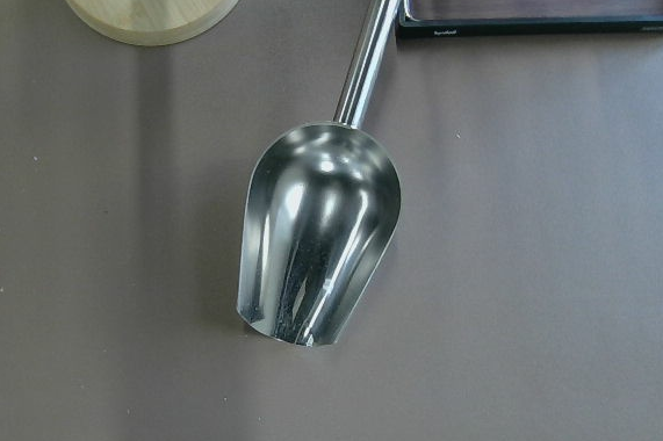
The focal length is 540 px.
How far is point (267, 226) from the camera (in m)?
0.348
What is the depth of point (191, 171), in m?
0.382
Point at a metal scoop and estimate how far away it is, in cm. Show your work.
Pixel: (317, 244)
Opposite edges: (271, 145), (395, 170)
Size in pixels = √((395 - 271)² + (170 - 145)²) = 126 px
True size ≈ 8.0 cm
Depth = focal length · true size / size in pixels = 540 · 8.0 / 126 = 34.3 cm
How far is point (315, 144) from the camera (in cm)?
34.7
